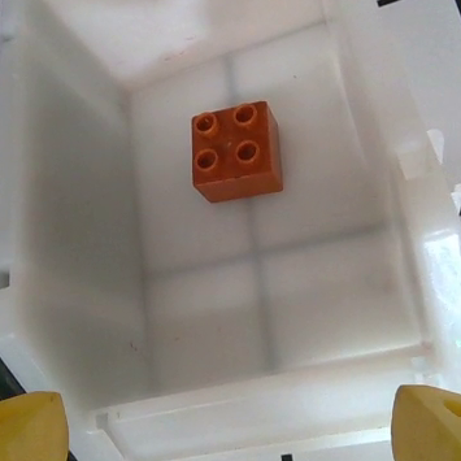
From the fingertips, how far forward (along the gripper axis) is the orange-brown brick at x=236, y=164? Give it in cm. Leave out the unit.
11.6
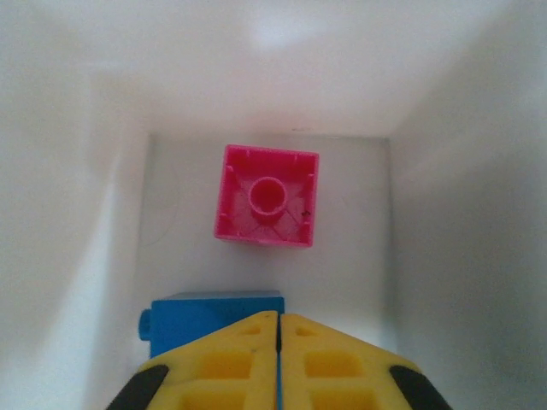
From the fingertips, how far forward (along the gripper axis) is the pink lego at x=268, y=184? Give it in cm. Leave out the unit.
3.9
